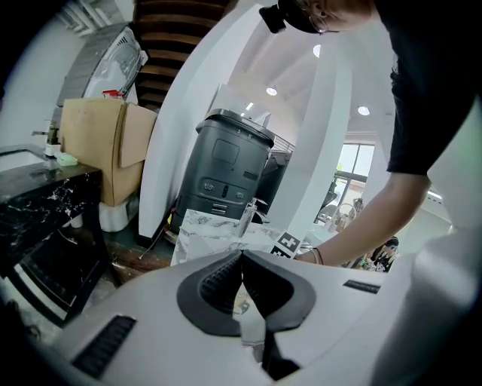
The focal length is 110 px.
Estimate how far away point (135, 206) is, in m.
0.871
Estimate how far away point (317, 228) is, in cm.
88.1
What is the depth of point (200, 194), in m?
0.713
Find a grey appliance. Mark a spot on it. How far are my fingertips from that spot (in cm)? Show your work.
Where the fingertips would meet: pixel (248, 246), depth ≈ 11.0 cm
Grey appliance: pixel (230, 170), depth ≈ 72.8 cm
Ahead = object depth − fingertip depth = 72.8 − 11.0 = 61.8 cm
Right of the fingertips ≈ -8.0 cm
Down from the fingertips ≈ -21.2 cm
Distance = √(ahead² + right² + down²) = √(61.8² + (-8.0)² + (-21.2)²) = 65.8 cm
